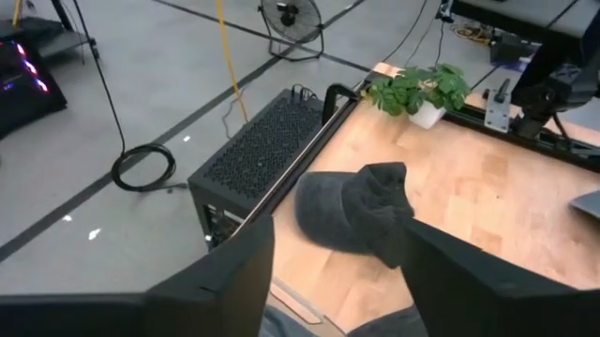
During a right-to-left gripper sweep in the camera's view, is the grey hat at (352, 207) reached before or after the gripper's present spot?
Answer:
Before.
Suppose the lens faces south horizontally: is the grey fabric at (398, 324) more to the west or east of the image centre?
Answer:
West.
